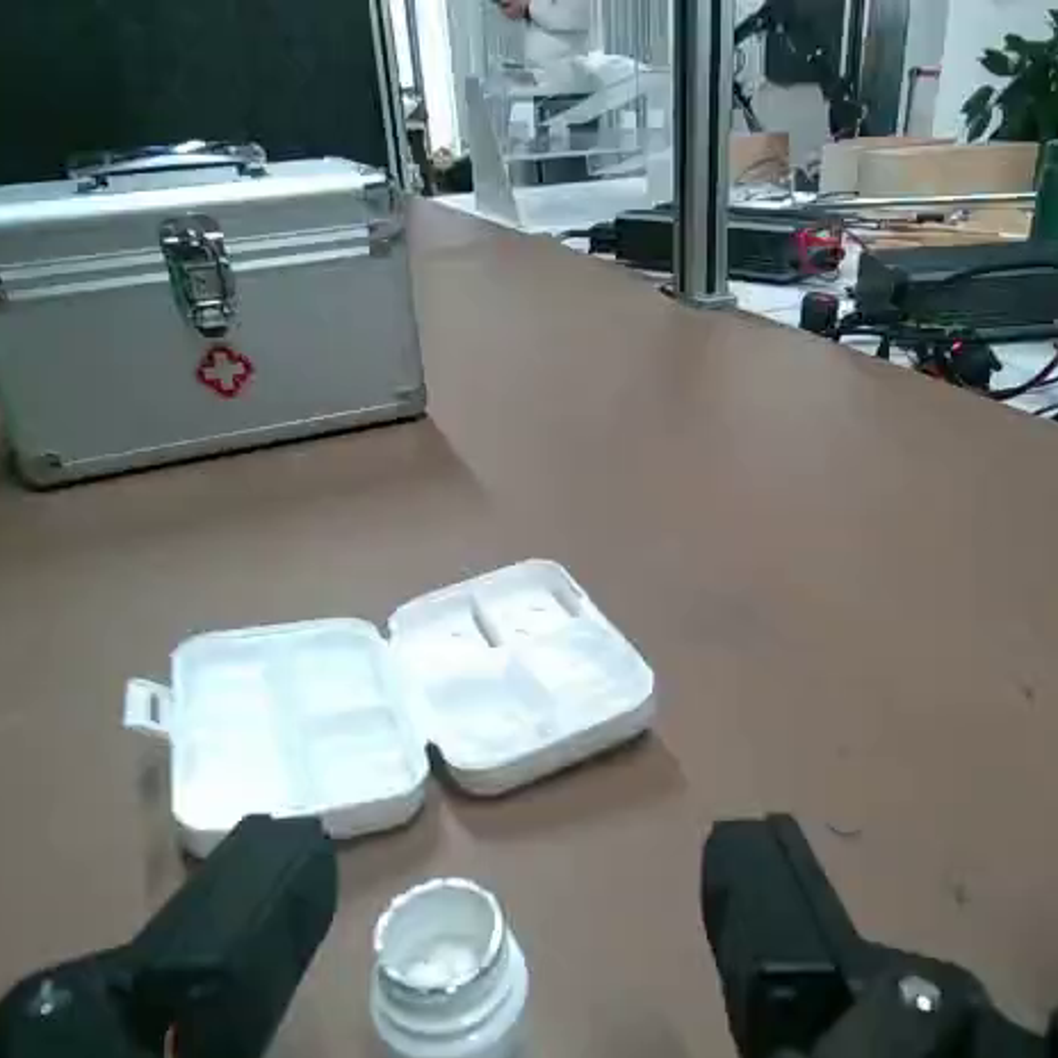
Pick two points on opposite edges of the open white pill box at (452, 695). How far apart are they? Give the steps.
Real size ≈ 15.2 cm
Edges: (172, 759), (637, 654)
Size in the image = √((637 − 172)² + (759 − 654)²) = 477 px
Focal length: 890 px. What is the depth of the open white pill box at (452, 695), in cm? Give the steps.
Depth = focal length × real size ÷ size in the image = 890 × 15.2 ÷ 477 = 28.4 cm
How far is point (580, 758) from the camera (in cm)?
29.0
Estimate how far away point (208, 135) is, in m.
1.652
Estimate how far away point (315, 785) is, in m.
0.270
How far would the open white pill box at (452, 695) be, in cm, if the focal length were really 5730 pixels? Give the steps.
Depth = focal length × real size ÷ size in the image = 5730 × 15.2 ÷ 477 = 182.6 cm
